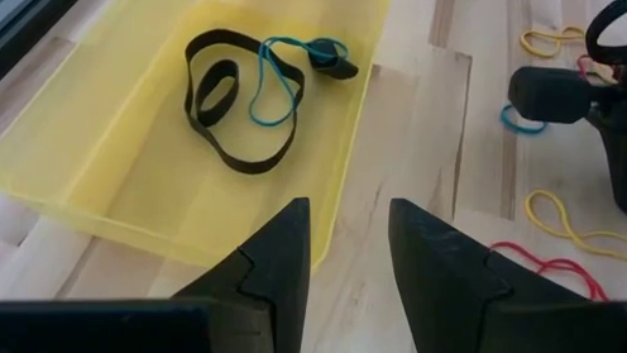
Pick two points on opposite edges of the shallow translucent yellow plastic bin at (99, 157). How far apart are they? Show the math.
Physical size ≈ 20.1 cm
Edges: (66, 60), (353, 132)
Size in pixels = √((353 − 66)² + (132 − 60)²) = 296 px
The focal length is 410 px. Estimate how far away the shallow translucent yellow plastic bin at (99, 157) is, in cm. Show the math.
Distance from the camera = focal length × physical size / size in pixels = 410 × 20.1 / 296 = 27.8 cm
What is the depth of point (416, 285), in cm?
8.5
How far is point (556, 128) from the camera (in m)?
0.342
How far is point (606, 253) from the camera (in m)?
0.286
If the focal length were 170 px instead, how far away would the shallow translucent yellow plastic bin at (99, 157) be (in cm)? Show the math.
Distance from the camera = focal length × physical size / size in pixels = 170 × 20.1 / 296 = 11.5 cm
